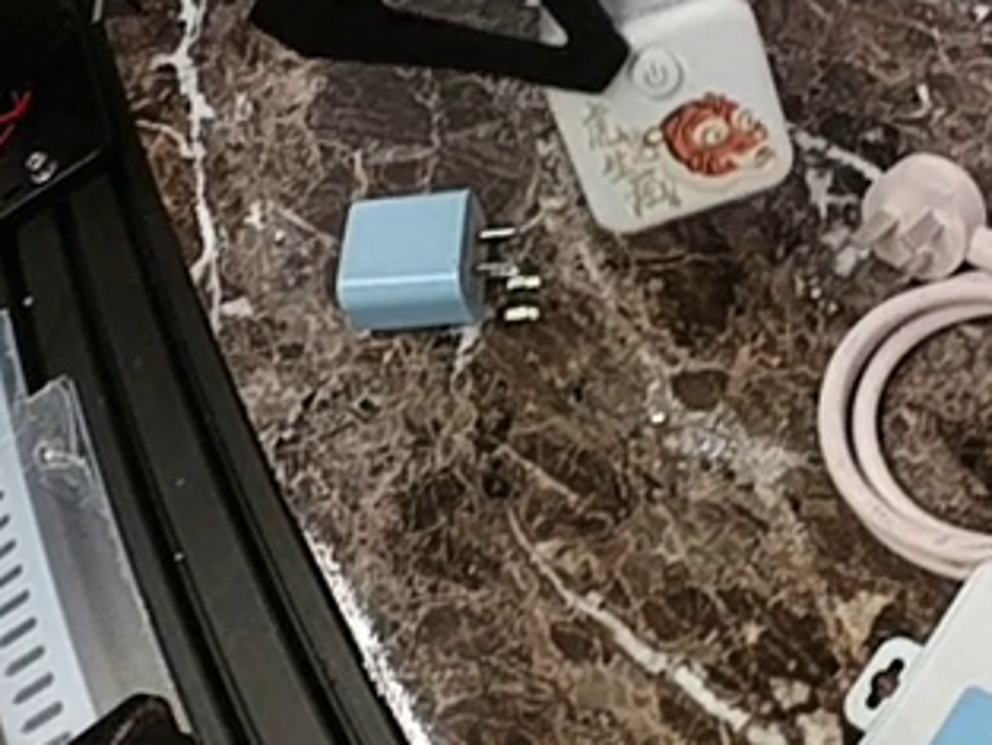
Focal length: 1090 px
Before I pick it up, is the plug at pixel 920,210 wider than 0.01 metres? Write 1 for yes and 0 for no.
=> 1
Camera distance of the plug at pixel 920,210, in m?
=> Approx. 0.316 metres.
